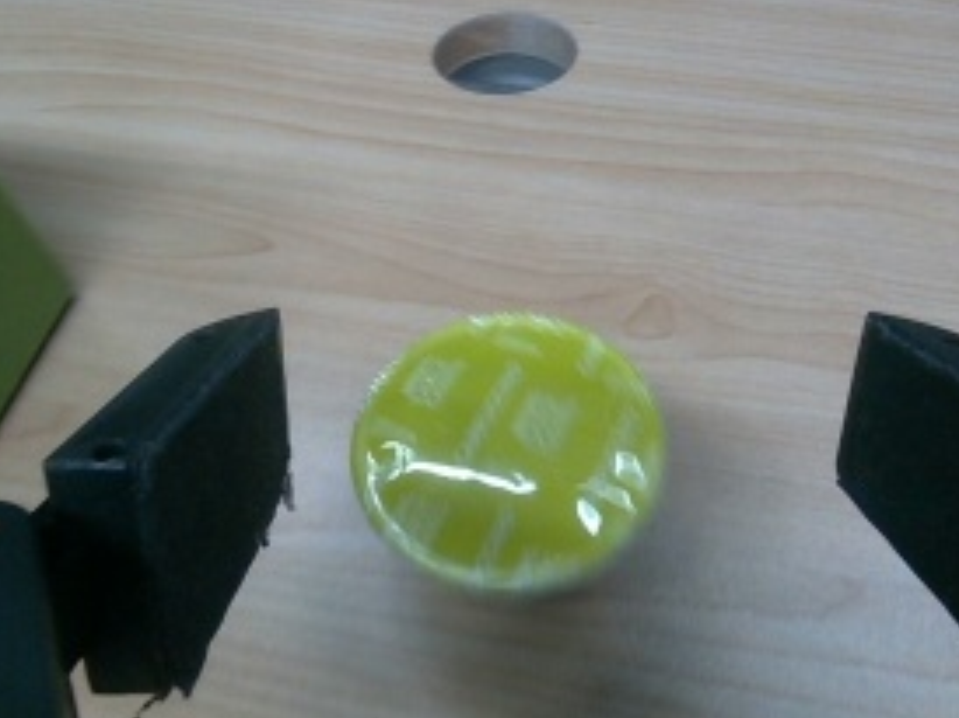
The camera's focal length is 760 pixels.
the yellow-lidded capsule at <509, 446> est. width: 1.9 inches.
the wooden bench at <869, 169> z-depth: 8.5 inches.
